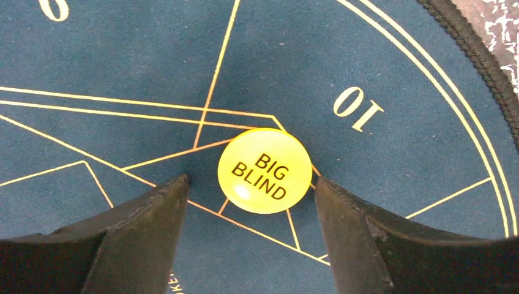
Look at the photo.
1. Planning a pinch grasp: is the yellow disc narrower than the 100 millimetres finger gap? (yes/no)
Yes.
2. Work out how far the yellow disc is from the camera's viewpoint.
The z-distance from the camera to the yellow disc is 138 millimetres.
